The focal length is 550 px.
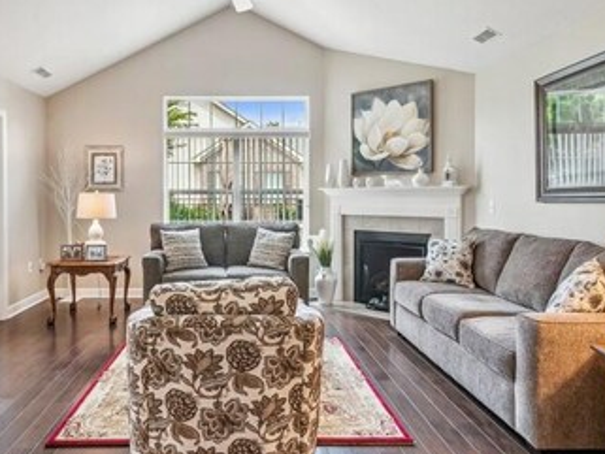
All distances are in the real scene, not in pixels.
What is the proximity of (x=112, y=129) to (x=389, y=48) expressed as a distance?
3325 mm

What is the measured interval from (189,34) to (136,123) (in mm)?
1248

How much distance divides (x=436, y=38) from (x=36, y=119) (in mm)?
4437

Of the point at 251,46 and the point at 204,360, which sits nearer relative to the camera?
the point at 204,360

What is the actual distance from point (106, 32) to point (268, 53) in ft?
6.52

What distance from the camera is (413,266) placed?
5.01 metres

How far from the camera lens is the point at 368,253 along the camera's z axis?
6191 mm

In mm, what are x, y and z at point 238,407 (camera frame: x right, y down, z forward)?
(-240, 641, 2014)

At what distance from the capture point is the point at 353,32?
5.61 m

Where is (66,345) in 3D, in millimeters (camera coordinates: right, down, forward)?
(-1968, 980, 4467)

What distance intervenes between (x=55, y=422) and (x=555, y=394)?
99.8 inches

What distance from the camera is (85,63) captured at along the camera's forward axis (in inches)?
231

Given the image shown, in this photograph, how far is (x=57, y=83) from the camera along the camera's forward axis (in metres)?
6.02

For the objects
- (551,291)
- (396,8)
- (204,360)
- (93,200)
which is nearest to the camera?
(204,360)

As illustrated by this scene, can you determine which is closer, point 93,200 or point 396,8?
point 396,8

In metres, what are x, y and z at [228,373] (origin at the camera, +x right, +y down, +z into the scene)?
(-0.27, 0.52, 2.00)

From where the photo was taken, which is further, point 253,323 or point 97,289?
point 97,289

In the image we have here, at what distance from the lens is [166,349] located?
6.45 ft

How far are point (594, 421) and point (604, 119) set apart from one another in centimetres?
190

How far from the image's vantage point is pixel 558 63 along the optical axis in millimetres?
4203

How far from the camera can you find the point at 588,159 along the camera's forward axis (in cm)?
387

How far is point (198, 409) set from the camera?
6.56 ft

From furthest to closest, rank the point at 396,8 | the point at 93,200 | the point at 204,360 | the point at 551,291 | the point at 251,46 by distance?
the point at 251,46, the point at 93,200, the point at 396,8, the point at 551,291, the point at 204,360
